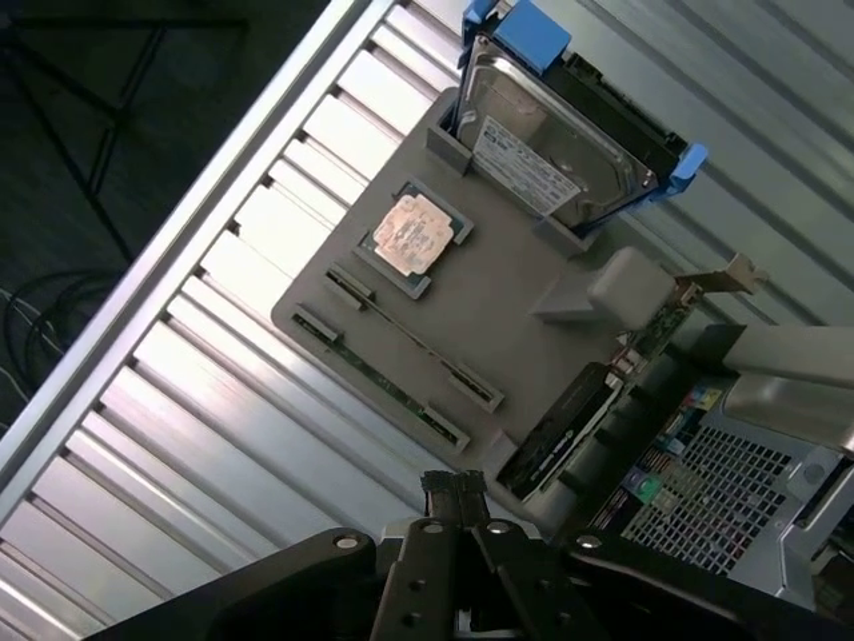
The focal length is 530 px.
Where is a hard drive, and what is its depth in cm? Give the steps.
Location: (553, 134)
Endpoints: (467, 63), (636, 200)
Size in pixels = sqrt((636 - 467)^2 + (200 - 63)^2) = 218 px
True size: about 10.2 cm
Depth = focal length * true size / size in pixels = 530 * 10.2 / 218 = 24.8 cm
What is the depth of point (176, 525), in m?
0.372
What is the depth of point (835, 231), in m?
0.381
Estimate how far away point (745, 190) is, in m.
0.379
